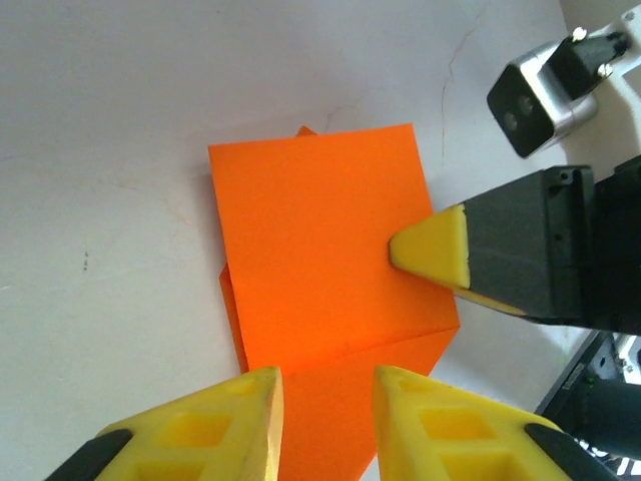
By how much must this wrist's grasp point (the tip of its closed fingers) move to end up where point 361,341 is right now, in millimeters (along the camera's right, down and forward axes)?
(17, 11, 85)

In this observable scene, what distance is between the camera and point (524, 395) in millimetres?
315

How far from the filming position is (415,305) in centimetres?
18.3

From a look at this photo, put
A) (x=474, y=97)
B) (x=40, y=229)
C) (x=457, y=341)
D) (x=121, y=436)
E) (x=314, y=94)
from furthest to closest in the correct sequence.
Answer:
(x=474, y=97) → (x=457, y=341) → (x=314, y=94) → (x=40, y=229) → (x=121, y=436)

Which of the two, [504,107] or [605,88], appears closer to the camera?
[605,88]

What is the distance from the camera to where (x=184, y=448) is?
0.194 ft

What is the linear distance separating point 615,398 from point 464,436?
0.349 m

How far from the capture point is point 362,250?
7.11 inches

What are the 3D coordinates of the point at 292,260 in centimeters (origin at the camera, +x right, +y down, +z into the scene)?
(-1.2, 0.9, 17.3)

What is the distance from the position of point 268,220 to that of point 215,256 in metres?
0.030

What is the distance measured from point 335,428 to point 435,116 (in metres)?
0.220

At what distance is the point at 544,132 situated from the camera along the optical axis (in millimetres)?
182

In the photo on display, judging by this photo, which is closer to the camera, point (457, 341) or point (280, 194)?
point (280, 194)

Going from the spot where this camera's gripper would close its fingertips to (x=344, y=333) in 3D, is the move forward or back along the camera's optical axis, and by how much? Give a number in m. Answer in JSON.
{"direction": "forward", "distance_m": 0.083}

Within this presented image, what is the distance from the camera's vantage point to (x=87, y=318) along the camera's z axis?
0.476 feet

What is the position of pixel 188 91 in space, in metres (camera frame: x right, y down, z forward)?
(-0.060, -0.067, 0.178)

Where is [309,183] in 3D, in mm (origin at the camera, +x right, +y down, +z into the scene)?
(-5, -25, 176)

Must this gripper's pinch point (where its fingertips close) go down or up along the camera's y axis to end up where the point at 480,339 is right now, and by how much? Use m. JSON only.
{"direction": "down", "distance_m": 0.038}

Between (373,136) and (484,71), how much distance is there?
213 mm

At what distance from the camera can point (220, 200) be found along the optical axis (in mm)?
166

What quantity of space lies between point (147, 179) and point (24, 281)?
0.057 metres

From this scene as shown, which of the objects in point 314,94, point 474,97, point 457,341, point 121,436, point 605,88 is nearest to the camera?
point 121,436

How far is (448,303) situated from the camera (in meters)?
0.184

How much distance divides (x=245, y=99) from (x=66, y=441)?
0.161m

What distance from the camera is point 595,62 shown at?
16.4 centimetres

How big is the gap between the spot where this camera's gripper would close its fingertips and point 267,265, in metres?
0.085

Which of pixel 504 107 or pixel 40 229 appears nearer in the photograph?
pixel 40 229
